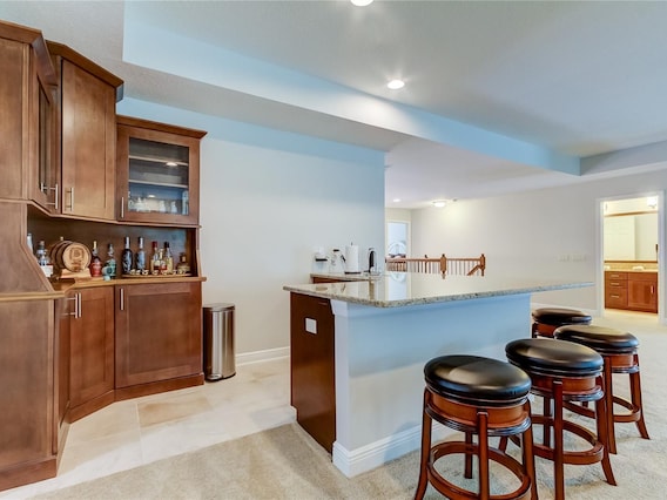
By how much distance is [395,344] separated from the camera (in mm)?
2000

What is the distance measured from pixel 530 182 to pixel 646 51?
3886 mm

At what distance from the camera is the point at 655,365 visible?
3.49m

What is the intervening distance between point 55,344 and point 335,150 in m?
3.29

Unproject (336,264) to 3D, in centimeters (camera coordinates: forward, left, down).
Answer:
(426, -4, 18)

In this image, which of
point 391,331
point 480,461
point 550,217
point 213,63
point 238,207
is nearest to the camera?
point 480,461

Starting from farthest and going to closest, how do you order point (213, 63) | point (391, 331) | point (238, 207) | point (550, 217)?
point (550, 217) > point (238, 207) > point (213, 63) > point (391, 331)

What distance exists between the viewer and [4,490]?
1.71m

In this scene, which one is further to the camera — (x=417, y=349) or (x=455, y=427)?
(x=417, y=349)

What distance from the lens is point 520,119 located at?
4045 millimetres

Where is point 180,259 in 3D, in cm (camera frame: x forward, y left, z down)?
(331, 143, 9)

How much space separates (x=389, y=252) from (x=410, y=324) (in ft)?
27.8

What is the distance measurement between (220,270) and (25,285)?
6.00ft

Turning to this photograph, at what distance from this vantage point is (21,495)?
1673 mm

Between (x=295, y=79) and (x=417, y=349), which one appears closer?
(x=417, y=349)

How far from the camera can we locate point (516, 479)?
1762 mm

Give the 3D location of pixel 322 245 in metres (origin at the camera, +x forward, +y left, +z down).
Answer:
(4.19, 0.13, -0.05)

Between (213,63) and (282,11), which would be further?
(213,63)

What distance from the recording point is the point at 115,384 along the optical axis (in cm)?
272

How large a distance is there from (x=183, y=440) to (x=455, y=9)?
125 inches

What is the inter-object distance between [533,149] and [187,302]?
196 inches

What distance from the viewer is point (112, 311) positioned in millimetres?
2681

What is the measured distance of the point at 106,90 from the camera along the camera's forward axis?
2.60 m
